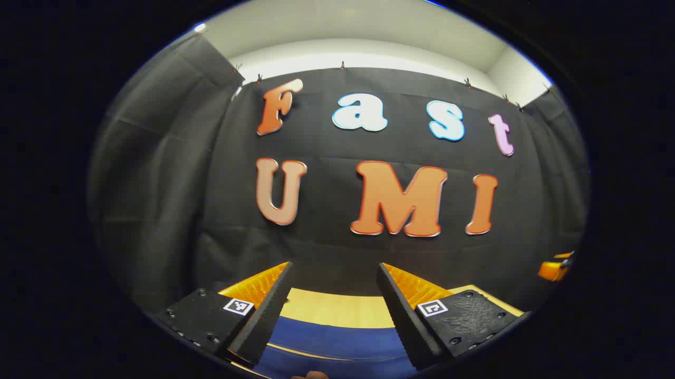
What's the spatial distance between point (304, 271) and point (288, 145)? In centimeters, please. 75.0cm
Point (462, 134) is how far from the camera? In centimeters, please. 61.0cm
Roughly how much farther back than point (468, 249) is point (304, 271)? In centimeters, please. 19.1cm
Checking: how far is point (472, 145) from my camera right now? In centimeters, please. 59.5cm
From the camera's point of view, is point (288, 145) more than 140cm away? True or false? false
